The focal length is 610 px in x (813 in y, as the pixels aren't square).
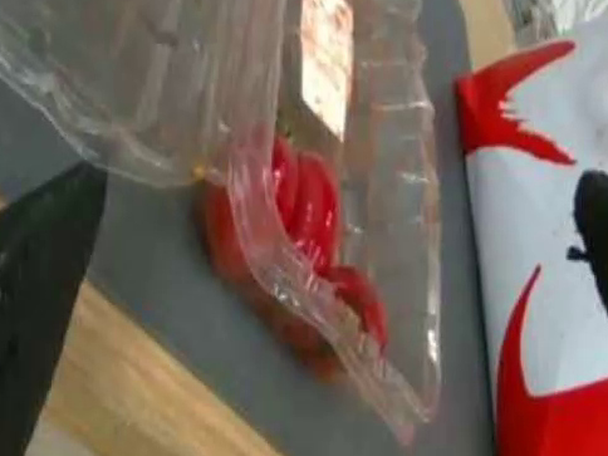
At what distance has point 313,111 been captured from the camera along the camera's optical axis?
0.208 metres

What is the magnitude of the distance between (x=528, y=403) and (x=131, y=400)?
0.770 ft

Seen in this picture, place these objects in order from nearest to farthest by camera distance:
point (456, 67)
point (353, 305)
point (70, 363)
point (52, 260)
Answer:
1. point (52, 260)
2. point (70, 363)
3. point (353, 305)
4. point (456, 67)

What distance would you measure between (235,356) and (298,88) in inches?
2.96

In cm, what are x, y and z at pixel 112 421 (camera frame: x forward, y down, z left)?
(13.0, 3.1, 4.1)

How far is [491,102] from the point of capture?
40.9cm

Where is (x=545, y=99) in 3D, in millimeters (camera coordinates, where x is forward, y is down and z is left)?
(368, -58, -146)

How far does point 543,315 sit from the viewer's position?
1.039 ft

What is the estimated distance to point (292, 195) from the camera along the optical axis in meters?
0.157

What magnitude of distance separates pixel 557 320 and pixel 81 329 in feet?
0.833

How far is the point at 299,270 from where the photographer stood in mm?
142

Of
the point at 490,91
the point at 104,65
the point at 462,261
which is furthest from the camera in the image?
the point at 490,91

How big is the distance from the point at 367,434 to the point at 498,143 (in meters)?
0.218

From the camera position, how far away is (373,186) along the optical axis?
224 mm

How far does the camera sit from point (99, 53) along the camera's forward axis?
14.1 centimetres

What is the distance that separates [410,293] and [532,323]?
14.6 centimetres

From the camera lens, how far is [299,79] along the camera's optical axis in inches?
8.11

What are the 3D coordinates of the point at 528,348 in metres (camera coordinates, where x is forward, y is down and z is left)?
(0.319, 0.046, -0.116)

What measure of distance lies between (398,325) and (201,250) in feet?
0.232

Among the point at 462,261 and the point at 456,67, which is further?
the point at 456,67

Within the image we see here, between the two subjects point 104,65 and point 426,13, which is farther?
point 426,13

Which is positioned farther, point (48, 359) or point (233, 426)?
point (233, 426)

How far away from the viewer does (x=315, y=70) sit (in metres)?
0.217
